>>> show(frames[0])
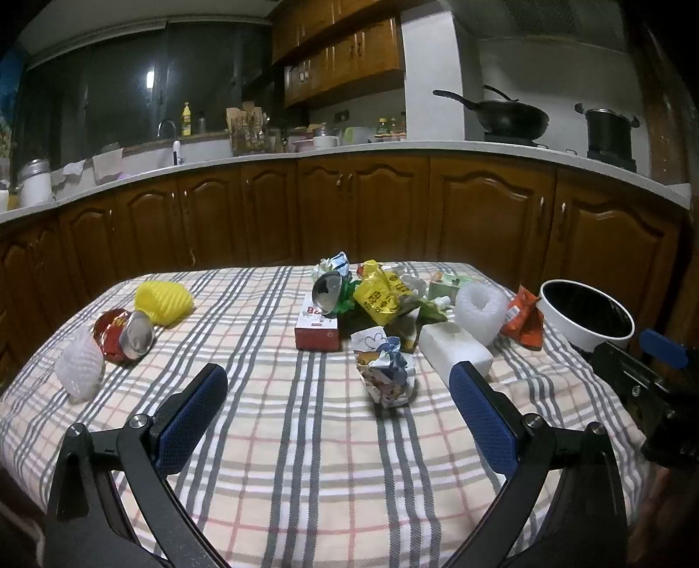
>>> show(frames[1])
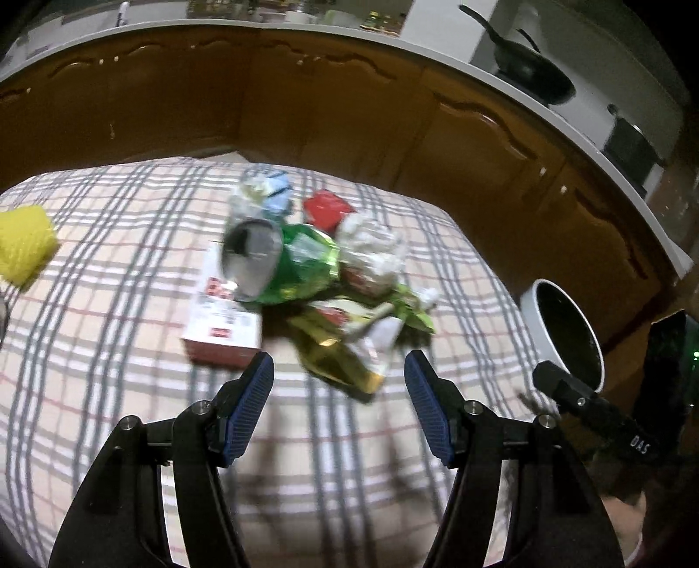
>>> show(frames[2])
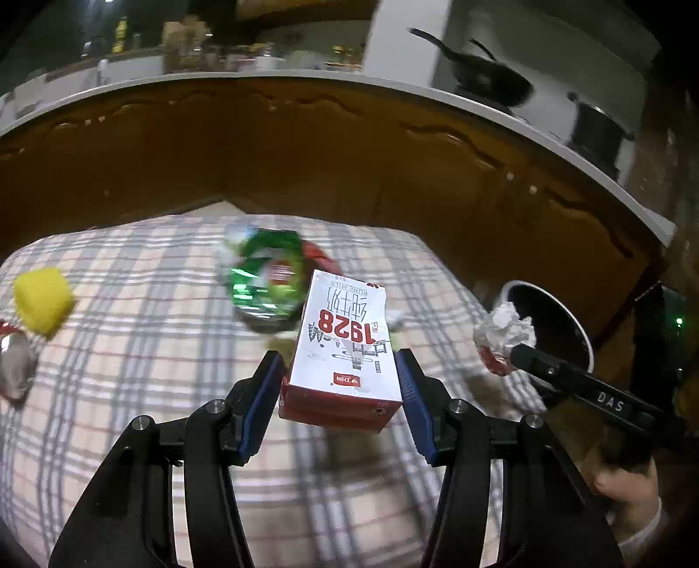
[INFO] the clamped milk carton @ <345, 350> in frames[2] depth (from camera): 11.5 centimeters.
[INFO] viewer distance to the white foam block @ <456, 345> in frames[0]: 24.7 centimeters.
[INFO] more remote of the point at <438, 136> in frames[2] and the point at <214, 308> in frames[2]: The point at <438, 136> in frames[2].
